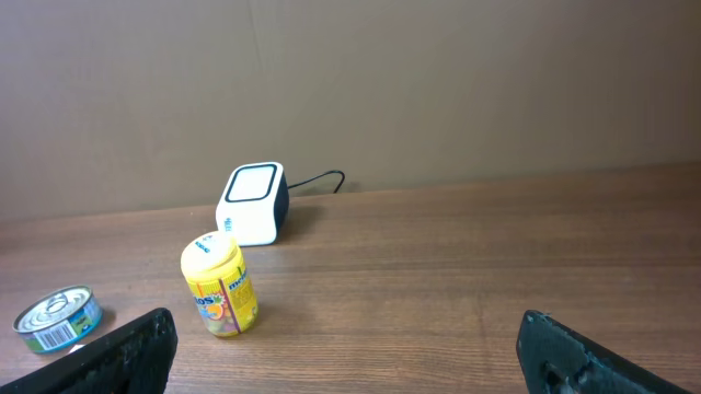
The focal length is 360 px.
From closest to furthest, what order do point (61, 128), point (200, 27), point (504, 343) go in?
point (504, 343) → point (200, 27) → point (61, 128)

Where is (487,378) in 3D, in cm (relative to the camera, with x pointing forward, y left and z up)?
(27.7, -11.1, -14.3)

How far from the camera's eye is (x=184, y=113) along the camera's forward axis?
2.084ft

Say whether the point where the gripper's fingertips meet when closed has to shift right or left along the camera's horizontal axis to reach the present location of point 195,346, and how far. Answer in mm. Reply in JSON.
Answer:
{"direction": "left", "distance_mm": 152}

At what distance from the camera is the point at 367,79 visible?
0.569 m

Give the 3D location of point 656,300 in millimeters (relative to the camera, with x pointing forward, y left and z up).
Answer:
(319, -281, -95)

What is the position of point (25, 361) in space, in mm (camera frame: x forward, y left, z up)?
(374, 341, -176)

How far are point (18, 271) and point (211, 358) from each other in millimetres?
457

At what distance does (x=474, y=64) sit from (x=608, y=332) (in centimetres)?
39.8

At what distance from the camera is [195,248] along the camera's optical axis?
0.343 metres

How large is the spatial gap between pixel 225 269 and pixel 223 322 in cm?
5.9

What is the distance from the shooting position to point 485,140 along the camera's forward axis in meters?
0.587

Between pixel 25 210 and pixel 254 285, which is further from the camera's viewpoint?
pixel 25 210

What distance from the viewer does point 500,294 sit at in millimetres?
356

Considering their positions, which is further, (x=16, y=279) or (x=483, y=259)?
(x=16, y=279)

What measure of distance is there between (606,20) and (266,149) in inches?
21.80

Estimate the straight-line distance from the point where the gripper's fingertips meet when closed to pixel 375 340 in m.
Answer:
0.255

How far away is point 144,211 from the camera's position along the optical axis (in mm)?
713

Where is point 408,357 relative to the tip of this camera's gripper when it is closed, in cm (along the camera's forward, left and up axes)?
(21.1, -5.3, -10.5)

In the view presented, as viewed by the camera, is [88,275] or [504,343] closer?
[504,343]

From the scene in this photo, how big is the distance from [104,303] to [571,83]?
721mm

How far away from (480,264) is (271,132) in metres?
0.412

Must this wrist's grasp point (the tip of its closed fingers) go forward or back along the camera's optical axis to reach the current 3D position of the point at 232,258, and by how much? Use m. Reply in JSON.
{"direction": "forward", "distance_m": 0.243}

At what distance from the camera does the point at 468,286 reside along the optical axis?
37.5 centimetres

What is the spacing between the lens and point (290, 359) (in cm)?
32.3

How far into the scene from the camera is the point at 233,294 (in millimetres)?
341

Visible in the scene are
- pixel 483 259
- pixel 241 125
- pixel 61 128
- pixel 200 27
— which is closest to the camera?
pixel 483 259
